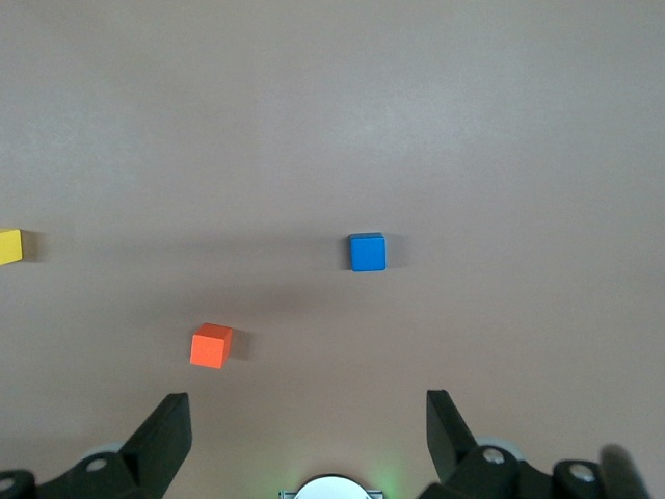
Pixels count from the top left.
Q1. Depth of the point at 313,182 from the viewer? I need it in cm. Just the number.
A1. 61.3

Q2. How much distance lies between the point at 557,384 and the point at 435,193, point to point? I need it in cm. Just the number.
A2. 38.4

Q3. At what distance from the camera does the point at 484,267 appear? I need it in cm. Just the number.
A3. 63.2

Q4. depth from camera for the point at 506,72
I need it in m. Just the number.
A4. 0.575

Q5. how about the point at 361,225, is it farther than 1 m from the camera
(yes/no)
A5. No

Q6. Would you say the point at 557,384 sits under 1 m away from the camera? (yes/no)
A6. Yes

